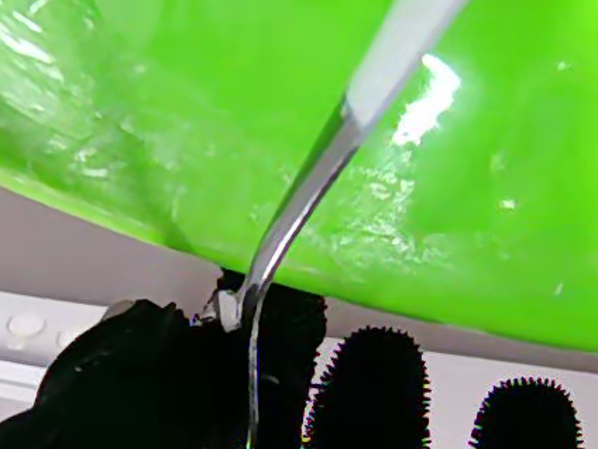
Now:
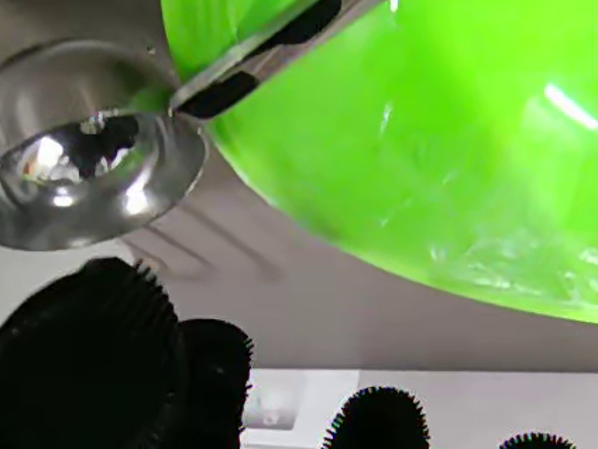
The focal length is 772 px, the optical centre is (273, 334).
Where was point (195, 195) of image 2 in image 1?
out of view
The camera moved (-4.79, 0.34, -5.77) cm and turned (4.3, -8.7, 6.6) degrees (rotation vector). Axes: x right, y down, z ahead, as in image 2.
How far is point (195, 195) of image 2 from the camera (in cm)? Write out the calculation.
Same point in image 1: out of view, so can't triangulate
Depth ≈ 27.1 cm
